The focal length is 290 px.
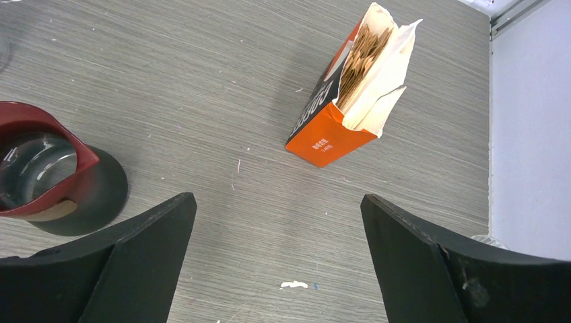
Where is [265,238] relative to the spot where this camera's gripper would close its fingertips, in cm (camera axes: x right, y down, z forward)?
(-1.6, 6.6, 18.5)

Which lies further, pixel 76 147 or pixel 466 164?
pixel 466 164

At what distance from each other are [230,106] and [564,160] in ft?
1.56

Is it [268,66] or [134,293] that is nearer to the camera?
[134,293]

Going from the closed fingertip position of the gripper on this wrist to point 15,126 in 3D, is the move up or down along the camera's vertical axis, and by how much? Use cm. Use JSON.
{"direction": "up", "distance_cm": 4.5}

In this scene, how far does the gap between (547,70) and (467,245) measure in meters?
0.58

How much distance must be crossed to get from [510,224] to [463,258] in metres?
0.51

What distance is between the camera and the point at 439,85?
473mm

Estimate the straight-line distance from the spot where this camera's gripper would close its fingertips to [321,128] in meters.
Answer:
0.15

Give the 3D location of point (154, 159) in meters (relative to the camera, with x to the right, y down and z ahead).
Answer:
(-0.142, -0.006, 0.323)

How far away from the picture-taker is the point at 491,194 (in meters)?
0.49

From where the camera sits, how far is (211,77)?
366 mm

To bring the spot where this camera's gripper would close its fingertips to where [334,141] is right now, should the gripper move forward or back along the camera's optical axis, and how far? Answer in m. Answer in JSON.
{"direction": "forward", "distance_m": 0.139}

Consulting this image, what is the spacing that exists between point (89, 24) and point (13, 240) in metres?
0.25

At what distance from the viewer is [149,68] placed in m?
0.35

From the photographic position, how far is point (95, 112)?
0.32m

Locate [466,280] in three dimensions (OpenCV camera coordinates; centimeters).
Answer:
(4.3, 2.7, 6.7)

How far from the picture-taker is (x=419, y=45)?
48.4 cm

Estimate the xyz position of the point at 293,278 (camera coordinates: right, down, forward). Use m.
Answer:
(0.014, 0.129, 0.332)

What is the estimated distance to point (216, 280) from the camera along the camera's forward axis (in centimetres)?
30.9

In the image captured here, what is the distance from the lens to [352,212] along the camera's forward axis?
37.2cm

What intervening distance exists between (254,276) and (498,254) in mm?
283

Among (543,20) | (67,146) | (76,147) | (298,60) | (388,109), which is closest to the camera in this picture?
(76,147)

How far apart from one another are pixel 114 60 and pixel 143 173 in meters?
0.14

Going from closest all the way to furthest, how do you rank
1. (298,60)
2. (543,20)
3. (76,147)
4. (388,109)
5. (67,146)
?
(76,147) → (388,109) → (67,146) → (298,60) → (543,20)

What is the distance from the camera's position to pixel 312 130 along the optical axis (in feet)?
0.98
